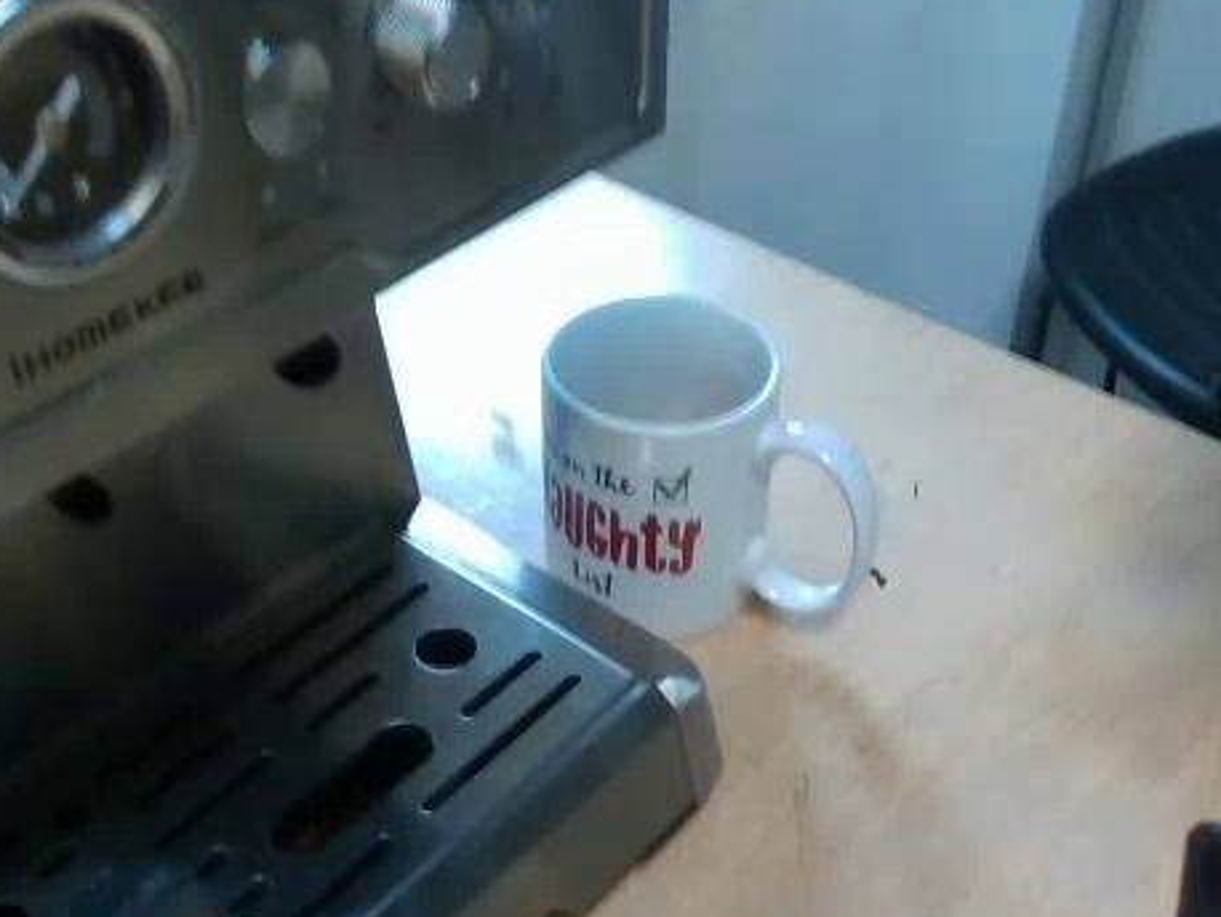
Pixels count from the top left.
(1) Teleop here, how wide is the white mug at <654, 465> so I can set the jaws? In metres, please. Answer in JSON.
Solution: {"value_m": 0.108}
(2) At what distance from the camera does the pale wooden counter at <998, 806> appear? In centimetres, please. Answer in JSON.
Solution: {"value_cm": 52.5}
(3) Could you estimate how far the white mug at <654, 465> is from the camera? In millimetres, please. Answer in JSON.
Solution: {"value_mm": 517}
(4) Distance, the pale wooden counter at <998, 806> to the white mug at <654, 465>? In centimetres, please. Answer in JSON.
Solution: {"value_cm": 15.7}
